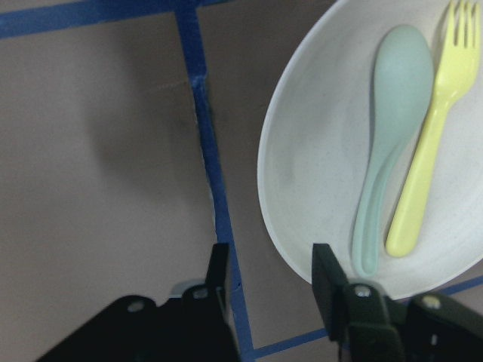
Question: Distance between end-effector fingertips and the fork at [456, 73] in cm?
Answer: about 14.7 centimetres

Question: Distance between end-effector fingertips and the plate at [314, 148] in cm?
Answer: about 8.3 centimetres

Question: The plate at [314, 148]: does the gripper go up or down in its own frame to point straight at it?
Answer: up

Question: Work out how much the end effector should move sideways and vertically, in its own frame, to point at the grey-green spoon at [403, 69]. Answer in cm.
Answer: right: 7.2 centimetres / up: 9.0 centimetres

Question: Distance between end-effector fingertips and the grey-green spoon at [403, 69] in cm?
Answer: about 12.6 centimetres

